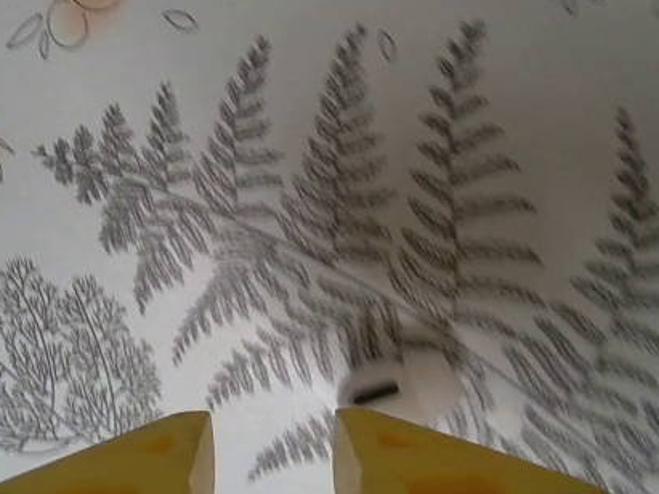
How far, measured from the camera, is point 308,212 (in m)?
0.121

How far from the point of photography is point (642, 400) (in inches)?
4.77

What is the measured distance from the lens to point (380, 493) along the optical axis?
6.9 centimetres

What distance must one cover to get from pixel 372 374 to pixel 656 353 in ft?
0.166

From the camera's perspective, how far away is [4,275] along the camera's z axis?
13.5cm

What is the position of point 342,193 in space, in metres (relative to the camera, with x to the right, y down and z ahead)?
(0.002, -0.010, 0.119)

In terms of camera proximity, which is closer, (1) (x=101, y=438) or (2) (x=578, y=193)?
(2) (x=578, y=193)

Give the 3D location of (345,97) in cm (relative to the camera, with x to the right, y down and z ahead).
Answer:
(0.3, -2.7, 11.4)

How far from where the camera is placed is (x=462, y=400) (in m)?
0.126

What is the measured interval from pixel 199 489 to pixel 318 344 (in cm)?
5.1

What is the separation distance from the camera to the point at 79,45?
11.8 centimetres

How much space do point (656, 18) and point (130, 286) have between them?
0.356ft

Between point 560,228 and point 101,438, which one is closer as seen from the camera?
point 560,228

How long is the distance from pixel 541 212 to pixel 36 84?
10.1 centimetres

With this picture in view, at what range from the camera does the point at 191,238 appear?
12.6 cm

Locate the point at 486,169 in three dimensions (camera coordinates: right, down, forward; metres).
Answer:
(0.028, -0.014, 0.114)

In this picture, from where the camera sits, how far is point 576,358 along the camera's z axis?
0.396ft

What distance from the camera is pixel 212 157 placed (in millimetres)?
120

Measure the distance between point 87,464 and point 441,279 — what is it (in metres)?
0.071

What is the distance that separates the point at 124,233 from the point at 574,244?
0.284ft

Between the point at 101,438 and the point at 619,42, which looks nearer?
the point at 619,42
